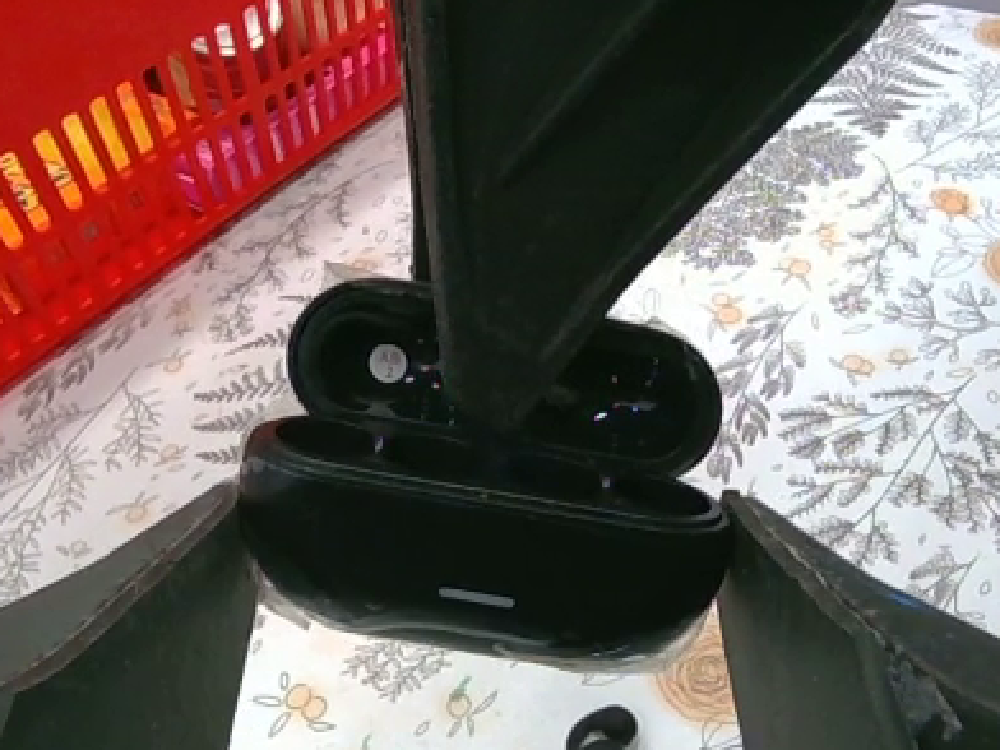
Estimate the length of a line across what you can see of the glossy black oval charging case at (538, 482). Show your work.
Real size ≈ 6.4 cm
Opposite edges: (250, 435), (723, 513)
Size in the image = √((723 - 250)² + (513 - 435)²) = 479 px
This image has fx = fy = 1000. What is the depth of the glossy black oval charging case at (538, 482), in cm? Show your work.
Distance from the camera = focal length × real size / size in the image = 1000 × 6.4 / 479 = 13.4 cm
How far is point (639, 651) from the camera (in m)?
0.133
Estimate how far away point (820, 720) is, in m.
0.103
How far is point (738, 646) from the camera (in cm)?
13.9
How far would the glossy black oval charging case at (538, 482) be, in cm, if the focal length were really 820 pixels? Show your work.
Distance from the camera = focal length × real size / size in the image = 820 × 6.4 / 479 = 11.0 cm
